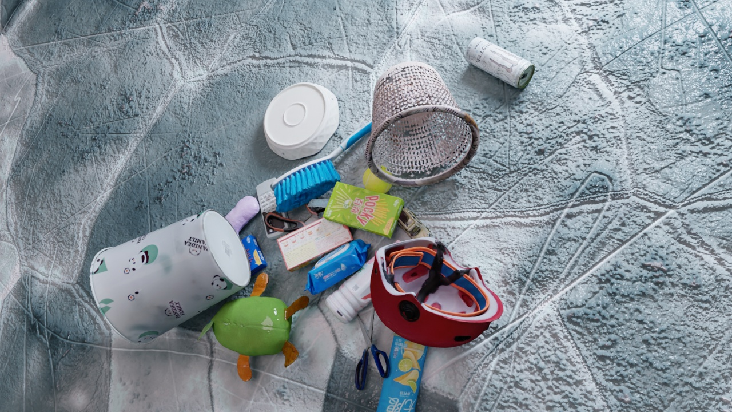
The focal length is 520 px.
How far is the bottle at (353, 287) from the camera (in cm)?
106.4
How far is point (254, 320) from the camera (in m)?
1.07
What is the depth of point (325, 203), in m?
1.13
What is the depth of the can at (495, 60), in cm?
112.5
